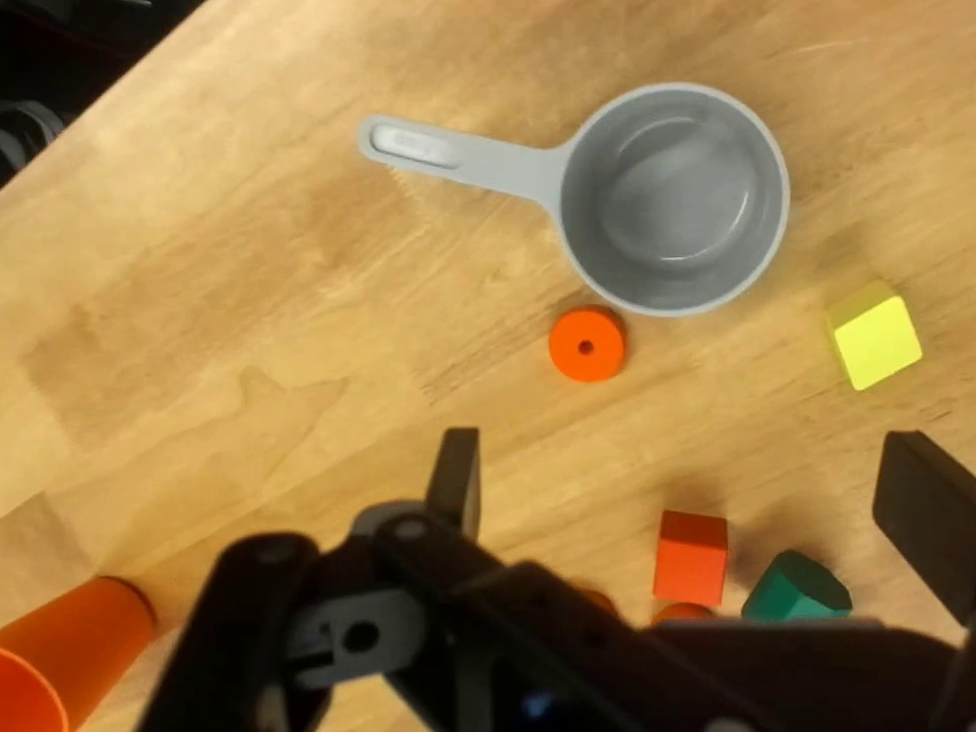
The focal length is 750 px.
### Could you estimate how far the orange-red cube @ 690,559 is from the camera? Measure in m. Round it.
The orange-red cube @ 690,559 sits about 0.35 meters away.

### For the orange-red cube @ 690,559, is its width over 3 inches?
No.

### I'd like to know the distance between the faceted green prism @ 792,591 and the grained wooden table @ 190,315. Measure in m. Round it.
Roughly 0.34 meters in a straight line.

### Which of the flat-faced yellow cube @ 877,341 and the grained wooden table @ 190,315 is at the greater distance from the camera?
It's the grained wooden table.

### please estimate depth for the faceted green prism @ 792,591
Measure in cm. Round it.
Looks like 34 centimeters.

